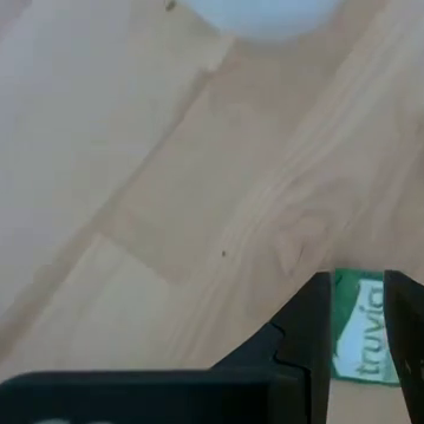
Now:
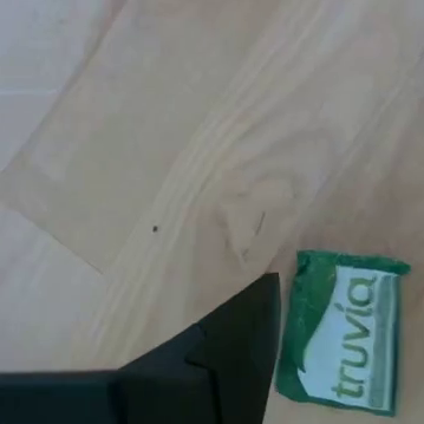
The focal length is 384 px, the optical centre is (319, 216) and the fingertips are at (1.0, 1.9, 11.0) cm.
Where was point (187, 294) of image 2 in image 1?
[247, 302]
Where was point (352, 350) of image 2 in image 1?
[371, 339]
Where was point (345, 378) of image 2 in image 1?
[366, 360]
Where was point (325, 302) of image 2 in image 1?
[352, 306]
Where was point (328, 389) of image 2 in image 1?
[354, 369]
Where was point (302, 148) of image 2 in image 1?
[332, 196]
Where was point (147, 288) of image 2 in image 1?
[215, 299]
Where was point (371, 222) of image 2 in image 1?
[382, 248]
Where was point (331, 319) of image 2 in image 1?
[356, 318]
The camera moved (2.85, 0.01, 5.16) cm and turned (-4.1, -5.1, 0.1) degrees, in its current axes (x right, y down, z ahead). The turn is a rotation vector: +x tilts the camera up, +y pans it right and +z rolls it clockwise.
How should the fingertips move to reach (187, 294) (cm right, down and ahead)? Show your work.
Same point in image 1: (247, 302)
Lens distortion: small
Without the rotation = (247, 302) rotated by (4.1, 5.1, -0.1) degrees = (283, 273)
Shift in x = 283 − 187 = 96 px
Pixels from centre = 283 − 319 = -36 px
Depth = (focal length × move right − pixels from centre × move ahead) / shift = (384 × 2.85 − (-36) × 5.16) / 96 = (1094.4 − (-185.76)) / 96 = 1280.16 / 96 = 13.3 cm
Right of the camera = (x − centre x) × depth / focal length = (187 − 319) × 13.3 / 384 = -4.6 cm
Down from the camera = (y − centre y) × depth / focal length = (294 − 216) × 13.3 / 384 = 2.7 cm
From the fingertips = (right, down, depth) − fingertips = (-4.6, 2.7, 13.3) − (1.0, 1.9, 11.0) = (-5.6, 0.8, 2.3) cm
Is that point where the fingertips would close? no
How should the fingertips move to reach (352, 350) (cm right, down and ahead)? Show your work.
Same point in image 1: (371, 339)
Lens distortion: small
Without the rotation = (371, 339) rotated by (4.1, 5.1, -0.1) degrees = (405, 311)
Shift in x = 405 − 352 = 53 px
Pixels from centre = 405 − 319 = 86 px
Depth = (focal length × move right − pixels from centre × move ahead) / shift = (384 × 2.85 − 86 × 5.16) / 53 = (1094.4 − 443.76) / 53 = 650.64 / 53 = 12.3 cm
Right of the camera = (x − centre x) × depth / focal length = (352 − 319) × 12.3 / 384 = 1.1 cm
Down from the camera = (y − centre y) × depth / focal length = (350 − 216) × 12.3 / 384 = 4.3 cm
From the fingertips = (right, down, depth) − fingertips = (1.1, 4.3, 12.3) − (1.0, 1.9, 11.0) = (0.1, 2.4, 1.3) cm
Is that point where the fingertips would close? no
